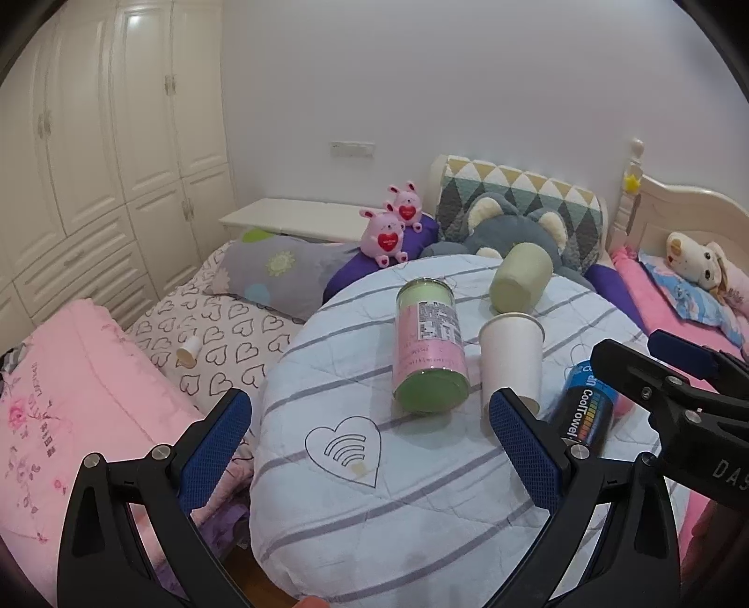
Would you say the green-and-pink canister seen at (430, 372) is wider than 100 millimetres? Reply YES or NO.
NO
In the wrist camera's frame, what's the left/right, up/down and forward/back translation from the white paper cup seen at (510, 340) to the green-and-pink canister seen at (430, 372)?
left: 83 millimetres / down: 20 millimetres / back: 27 millimetres
